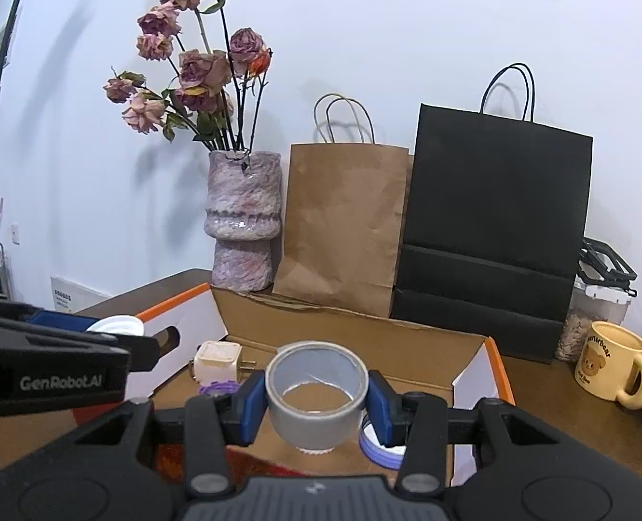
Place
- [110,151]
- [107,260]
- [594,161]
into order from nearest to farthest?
[594,161] < [110,151] < [107,260]

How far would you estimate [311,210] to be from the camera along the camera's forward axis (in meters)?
0.592

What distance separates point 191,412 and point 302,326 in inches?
12.60

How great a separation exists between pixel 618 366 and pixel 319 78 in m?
0.654

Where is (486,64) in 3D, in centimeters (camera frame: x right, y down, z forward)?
(27.3, -33.3, 48.6)

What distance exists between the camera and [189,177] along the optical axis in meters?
0.745

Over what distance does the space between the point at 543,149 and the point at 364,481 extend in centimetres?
48.7

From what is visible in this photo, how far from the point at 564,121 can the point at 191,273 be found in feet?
2.458

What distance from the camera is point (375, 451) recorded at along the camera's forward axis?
0.247 metres

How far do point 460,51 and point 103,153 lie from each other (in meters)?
0.901

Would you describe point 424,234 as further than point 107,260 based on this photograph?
No

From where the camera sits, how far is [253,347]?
419mm

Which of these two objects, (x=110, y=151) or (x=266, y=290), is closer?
(x=266, y=290)

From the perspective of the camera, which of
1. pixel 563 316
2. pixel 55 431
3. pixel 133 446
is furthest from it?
pixel 563 316

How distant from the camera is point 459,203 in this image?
1.489 feet

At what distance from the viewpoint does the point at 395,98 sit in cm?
55.6

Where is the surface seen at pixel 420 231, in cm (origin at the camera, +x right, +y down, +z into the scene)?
(13.7, -4.1, 47.9)

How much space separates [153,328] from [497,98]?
23.30 inches

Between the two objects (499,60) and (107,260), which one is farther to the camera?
(107,260)

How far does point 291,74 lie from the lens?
2.007 feet

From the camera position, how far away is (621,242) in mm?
454

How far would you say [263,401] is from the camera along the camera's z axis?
119 millimetres

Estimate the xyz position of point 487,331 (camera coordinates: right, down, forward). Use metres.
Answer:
(0.235, 0.096, 0.459)
